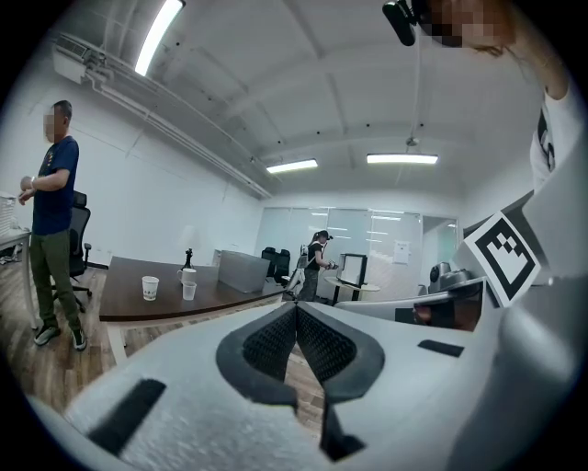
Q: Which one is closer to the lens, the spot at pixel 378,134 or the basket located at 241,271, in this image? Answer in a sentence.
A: That would be the basket located at 241,271.
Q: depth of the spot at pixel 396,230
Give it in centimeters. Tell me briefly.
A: Roughly 260cm from the viewpoint.
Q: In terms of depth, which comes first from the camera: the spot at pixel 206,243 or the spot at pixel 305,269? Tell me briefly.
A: The spot at pixel 305,269, I think.
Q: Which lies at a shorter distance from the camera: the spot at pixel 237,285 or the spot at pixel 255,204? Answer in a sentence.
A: That's the spot at pixel 237,285.
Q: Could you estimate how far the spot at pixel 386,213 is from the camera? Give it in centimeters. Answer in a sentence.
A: It's roughly 276cm from the lens.
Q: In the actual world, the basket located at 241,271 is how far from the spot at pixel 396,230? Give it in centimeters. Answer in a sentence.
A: That's roughly 313cm.
